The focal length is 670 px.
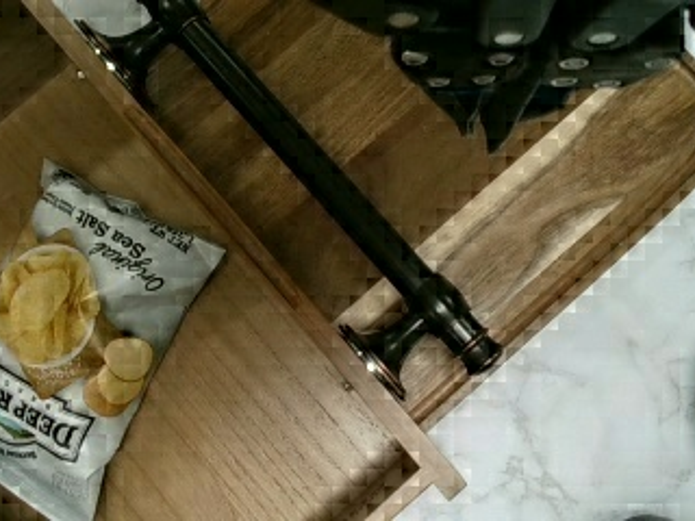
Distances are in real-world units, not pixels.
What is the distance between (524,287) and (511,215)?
0.047 m

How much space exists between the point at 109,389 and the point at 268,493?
11.2 cm

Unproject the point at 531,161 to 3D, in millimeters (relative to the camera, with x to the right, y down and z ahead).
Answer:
(121, -65, 441)

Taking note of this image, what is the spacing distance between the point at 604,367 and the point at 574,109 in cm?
17.1

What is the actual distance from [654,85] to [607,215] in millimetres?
95

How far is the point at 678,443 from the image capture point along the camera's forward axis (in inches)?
16.77

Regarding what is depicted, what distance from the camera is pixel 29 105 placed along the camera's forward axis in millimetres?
445

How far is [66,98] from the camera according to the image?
445 mm

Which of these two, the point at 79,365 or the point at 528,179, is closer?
the point at 79,365

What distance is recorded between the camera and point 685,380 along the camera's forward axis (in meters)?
0.431

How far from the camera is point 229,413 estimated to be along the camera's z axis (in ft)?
1.344

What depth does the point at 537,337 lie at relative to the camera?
440 mm

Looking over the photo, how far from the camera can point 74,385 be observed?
0.376 meters

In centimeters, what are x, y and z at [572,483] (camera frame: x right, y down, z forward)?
(14.2, 14.1, 42.5)

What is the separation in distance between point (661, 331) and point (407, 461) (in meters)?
0.195

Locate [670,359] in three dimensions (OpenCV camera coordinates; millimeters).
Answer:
(208, 64, 433)

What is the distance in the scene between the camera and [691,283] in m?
0.439

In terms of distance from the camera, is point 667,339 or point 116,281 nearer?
point 116,281

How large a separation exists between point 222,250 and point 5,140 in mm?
177

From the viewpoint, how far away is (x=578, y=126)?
44.3 cm
